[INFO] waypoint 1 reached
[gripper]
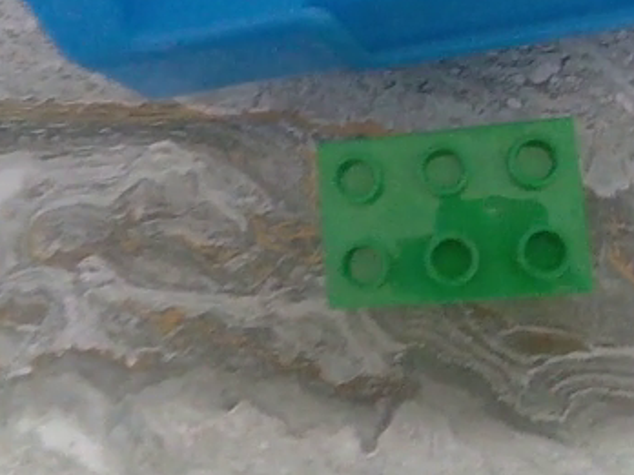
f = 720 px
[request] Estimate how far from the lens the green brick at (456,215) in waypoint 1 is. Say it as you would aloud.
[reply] One hundred thirty millimetres.
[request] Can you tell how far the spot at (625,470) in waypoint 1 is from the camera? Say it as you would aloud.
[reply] One hundred forty-one millimetres.
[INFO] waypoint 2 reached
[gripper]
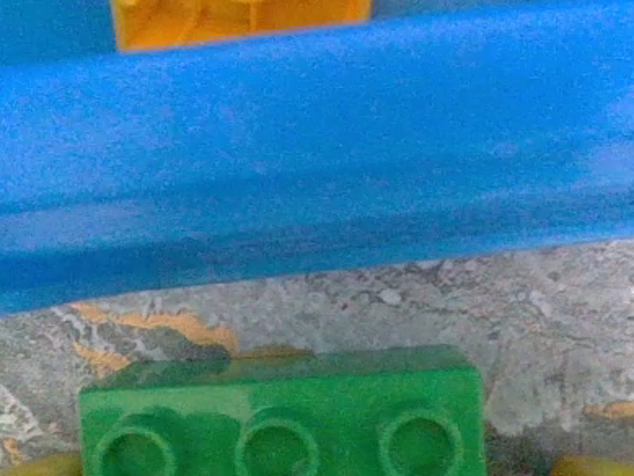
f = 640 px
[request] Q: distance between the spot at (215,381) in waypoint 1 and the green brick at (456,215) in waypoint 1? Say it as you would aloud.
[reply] Sixty-six millimetres.
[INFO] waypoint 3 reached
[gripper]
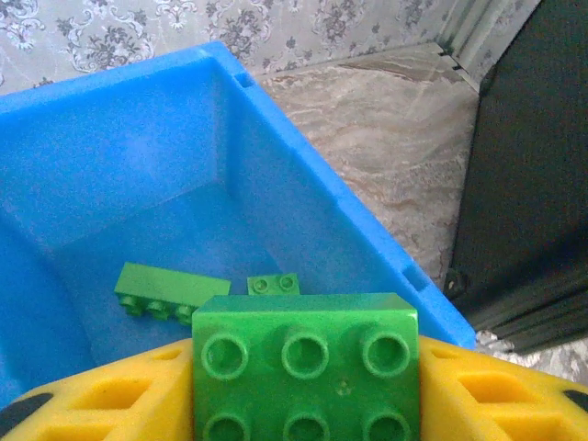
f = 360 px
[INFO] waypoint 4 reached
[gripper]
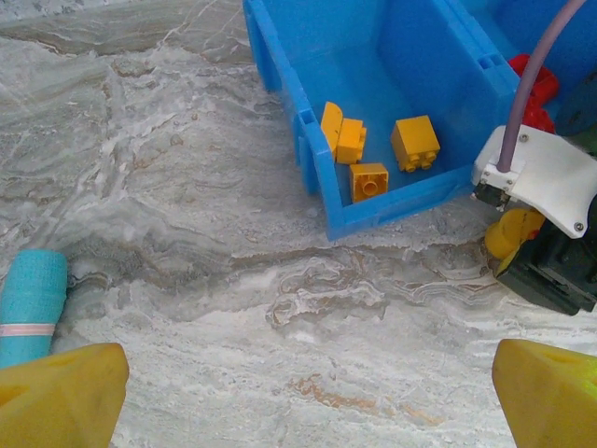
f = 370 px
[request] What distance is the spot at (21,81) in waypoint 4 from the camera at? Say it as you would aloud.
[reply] Four hundred twenty-six millimetres.
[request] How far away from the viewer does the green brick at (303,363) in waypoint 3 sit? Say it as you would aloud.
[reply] Seventy-three millimetres.
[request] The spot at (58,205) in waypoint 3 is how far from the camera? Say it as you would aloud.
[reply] Two hundred thirteen millimetres.
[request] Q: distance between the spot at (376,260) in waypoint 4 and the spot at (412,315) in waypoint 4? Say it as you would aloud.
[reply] Fifty-seven millimetres.
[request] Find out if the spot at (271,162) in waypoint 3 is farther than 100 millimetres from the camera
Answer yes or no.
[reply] Yes.
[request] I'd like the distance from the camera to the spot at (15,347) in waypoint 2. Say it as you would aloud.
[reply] Ninety-five millimetres.
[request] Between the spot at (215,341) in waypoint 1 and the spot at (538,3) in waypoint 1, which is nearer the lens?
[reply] The spot at (538,3) in waypoint 1.
